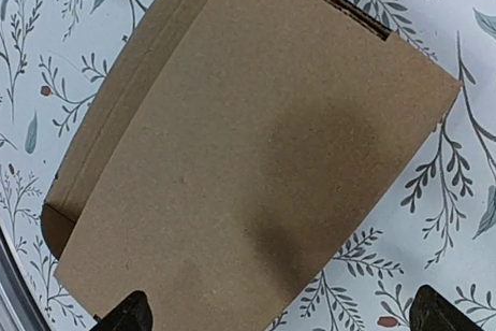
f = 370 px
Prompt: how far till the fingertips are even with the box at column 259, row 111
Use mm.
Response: 52 millimetres from the fingertips.

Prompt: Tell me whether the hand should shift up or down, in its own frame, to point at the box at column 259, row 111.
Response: It's up in the gripper's frame.

